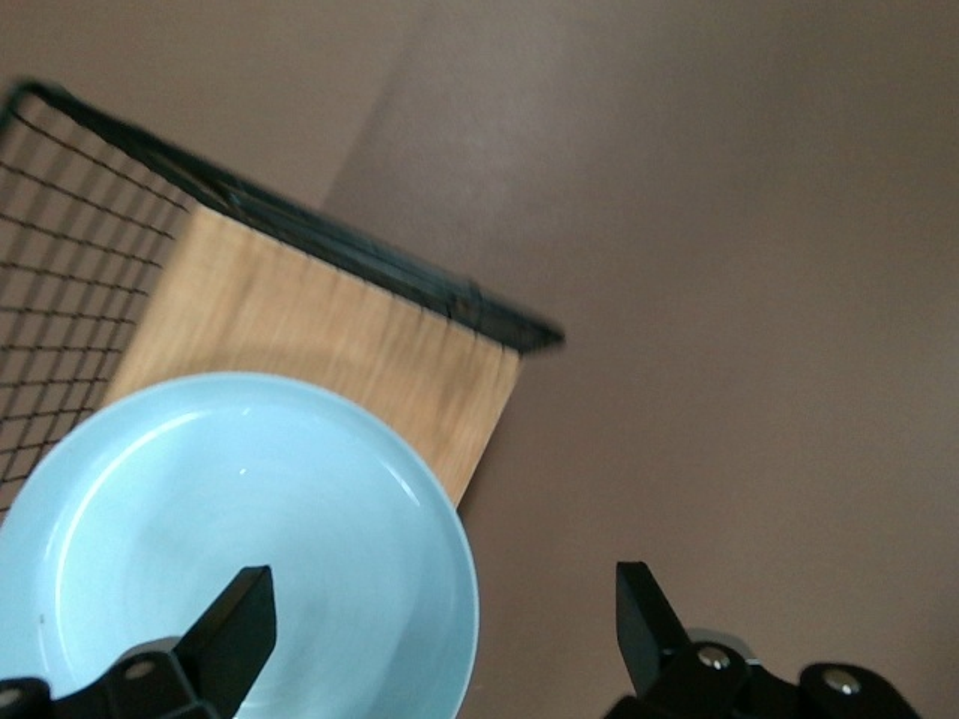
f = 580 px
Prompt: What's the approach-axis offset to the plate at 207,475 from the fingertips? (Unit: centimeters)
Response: 6.0 centimeters.

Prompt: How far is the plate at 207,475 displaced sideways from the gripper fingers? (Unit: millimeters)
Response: 94 millimeters left.

